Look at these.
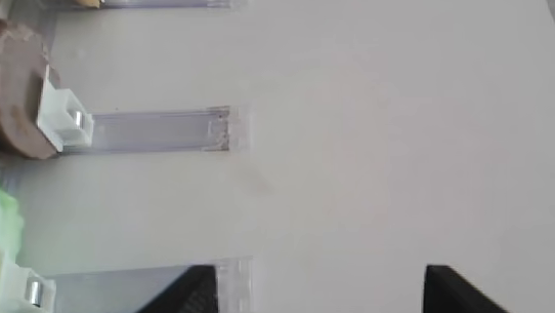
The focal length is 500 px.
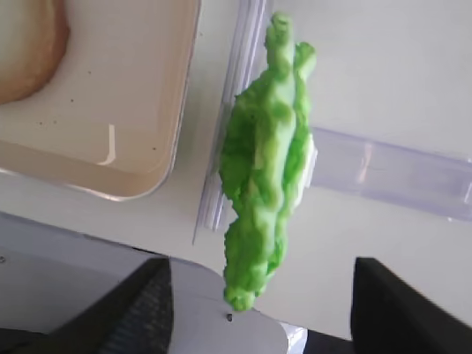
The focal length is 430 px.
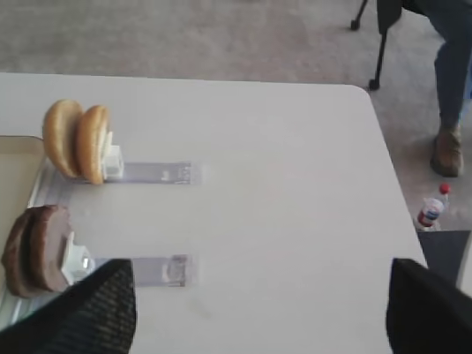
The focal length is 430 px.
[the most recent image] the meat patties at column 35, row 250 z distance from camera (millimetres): 395
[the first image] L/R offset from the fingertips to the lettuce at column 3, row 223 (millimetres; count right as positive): -182
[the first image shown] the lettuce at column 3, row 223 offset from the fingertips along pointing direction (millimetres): 162
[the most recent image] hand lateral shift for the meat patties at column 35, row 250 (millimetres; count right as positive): -205
